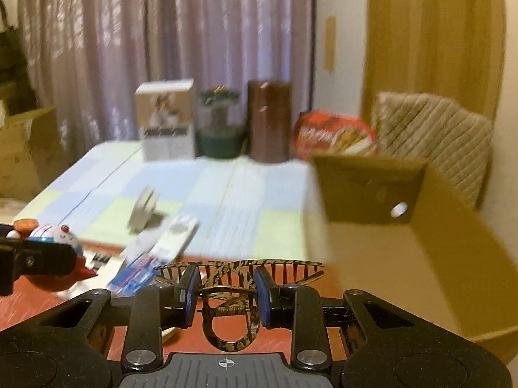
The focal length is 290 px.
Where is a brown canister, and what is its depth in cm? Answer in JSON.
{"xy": [269, 98], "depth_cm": 62.4}
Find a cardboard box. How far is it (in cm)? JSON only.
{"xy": [22, 156], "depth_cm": 105.3}
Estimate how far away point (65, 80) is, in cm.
156.1
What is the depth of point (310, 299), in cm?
8.4
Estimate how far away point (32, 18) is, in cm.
136.0
